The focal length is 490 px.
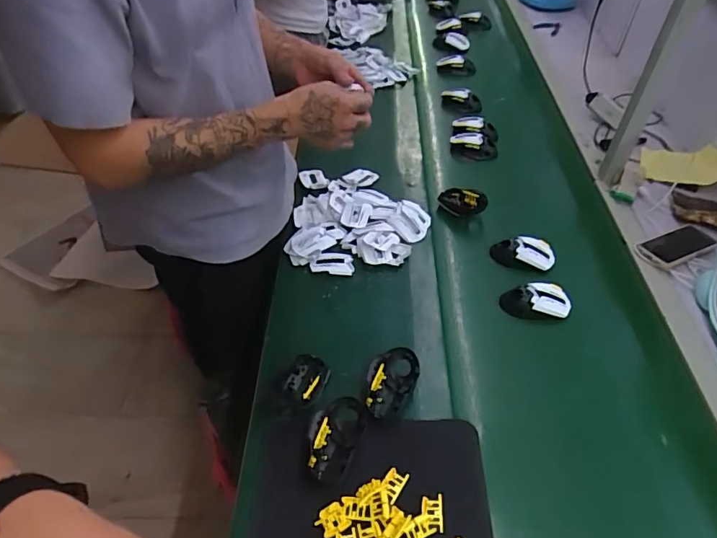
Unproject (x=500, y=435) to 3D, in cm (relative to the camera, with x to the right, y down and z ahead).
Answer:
(20.9, 24.7, 69.4)

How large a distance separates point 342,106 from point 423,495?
549 millimetres

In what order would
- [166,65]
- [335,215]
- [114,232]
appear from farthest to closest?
[335,215]
[114,232]
[166,65]

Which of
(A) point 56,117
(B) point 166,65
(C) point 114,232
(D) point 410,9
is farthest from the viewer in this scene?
(D) point 410,9

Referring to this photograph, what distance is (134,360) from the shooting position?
1817mm

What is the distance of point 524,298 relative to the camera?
870 millimetres

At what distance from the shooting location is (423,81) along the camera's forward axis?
162.9 centimetres

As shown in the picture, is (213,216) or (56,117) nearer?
(56,117)

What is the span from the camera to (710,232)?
3.337ft

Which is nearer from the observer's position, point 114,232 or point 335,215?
point 114,232

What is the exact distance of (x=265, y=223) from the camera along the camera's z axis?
0.935m

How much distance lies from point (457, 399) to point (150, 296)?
5.052 feet

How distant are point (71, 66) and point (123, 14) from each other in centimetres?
8.9

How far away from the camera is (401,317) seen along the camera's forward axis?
2.825ft

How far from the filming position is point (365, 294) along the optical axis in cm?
91.3

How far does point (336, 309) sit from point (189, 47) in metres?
0.456

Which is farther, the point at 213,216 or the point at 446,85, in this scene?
the point at 446,85

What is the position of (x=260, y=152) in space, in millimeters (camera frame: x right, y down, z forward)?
(-158, -189, 830)

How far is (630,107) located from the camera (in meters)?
1.013

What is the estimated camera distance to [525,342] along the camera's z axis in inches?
32.08

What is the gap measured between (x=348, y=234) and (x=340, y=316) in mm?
211

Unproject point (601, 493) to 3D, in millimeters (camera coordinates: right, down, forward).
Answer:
(331, 307, 628)

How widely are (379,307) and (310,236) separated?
0.737 feet
